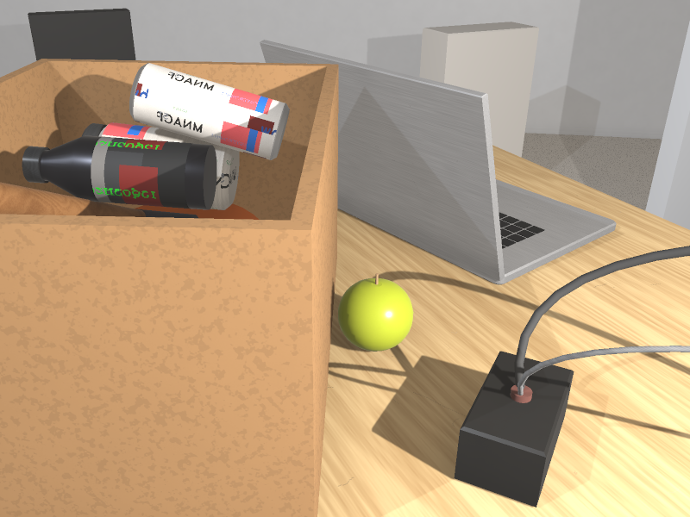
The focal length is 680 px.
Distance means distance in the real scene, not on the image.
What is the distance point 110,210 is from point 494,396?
1.152 feet

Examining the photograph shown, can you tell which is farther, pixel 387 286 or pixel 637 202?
pixel 637 202

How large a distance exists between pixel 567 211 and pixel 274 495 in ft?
2.028

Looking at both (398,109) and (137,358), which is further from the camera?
(398,109)

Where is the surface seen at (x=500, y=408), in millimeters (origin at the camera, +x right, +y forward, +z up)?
(108, 471, -105)

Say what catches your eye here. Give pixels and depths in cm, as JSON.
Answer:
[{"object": "laptop", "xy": [439, 173], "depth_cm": 69.6}, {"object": "bottle", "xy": [128, 171], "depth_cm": 53.8}, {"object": "can", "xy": [208, 111], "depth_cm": 58.4}]

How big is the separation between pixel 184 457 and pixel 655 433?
0.358 meters

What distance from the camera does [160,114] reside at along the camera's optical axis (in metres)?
0.586

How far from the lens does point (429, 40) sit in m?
2.280

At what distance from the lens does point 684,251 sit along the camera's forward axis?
0.452 meters

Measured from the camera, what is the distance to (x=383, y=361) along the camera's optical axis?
0.601 metres

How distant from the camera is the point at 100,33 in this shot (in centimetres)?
222.3

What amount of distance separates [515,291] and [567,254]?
12.2cm

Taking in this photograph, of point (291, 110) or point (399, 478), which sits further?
point (291, 110)

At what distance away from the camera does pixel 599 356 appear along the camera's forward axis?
2.008 ft

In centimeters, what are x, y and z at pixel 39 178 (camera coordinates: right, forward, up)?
(-25.2, 55.6, 6.6)

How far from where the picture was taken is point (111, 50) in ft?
7.417

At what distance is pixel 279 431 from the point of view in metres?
0.378
